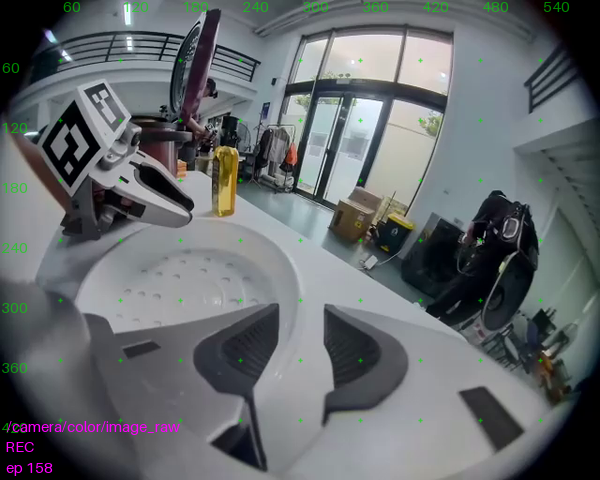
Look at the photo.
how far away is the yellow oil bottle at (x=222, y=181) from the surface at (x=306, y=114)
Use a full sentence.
Measured in 3D, the distance from the surface at (x=306, y=114) to the yellow oil bottle at (x=222, y=181) is 3.54 meters.
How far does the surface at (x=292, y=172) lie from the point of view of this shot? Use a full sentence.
The depth of the surface at (x=292, y=172) is 3.18 meters.
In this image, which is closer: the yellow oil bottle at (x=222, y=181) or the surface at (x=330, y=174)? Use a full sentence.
Looking at the yellow oil bottle at (x=222, y=181) and the surface at (x=330, y=174), what sits nearer the lens is the yellow oil bottle at (x=222, y=181).
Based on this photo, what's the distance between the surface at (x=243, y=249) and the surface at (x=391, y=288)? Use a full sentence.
The Euclidean distance from the surface at (x=243, y=249) to the surface at (x=391, y=288) measures 1.62 meters.
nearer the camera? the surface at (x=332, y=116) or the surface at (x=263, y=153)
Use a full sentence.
Of the surface at (x=332, y=116) and the surface at (x=263, y=153), the shallower in depth is the surface at (x=332, y=116).
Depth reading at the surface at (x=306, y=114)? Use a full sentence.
Looking through the camera, the surface at (x=306, y=114) is about 2.60 meters away.
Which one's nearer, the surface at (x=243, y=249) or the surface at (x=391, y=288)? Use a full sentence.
In the depth comparison of the surface at (x=243, y=249) and the surface at (x=391, y=288), the closer one is the surface at (x=243, y=249).
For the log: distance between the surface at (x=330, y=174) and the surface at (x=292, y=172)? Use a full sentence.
The real-world distance between the surface at (x=330, y=174) and the surface at (x=292, y=172) is approximately 0.95 meters.
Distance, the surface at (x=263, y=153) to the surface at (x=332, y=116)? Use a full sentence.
The vector from the surface at (x=263, y=153) to the surface at (x=332, y=116) has a length of 1.65 meters.
